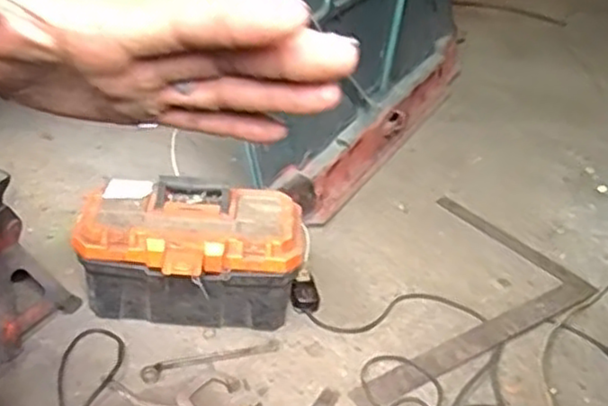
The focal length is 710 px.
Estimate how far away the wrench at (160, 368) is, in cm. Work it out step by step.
Opposite edges: (140, 376), (278, 340)
Real span across the line of sight: about 24.6 cm
Apparent span = sqrt((278 - 140)^2 + (376 - 340)^2) = 143 px
Depth = focal length * real span / apparent span = 710 * 24.6 / 143 = 122.1 cm
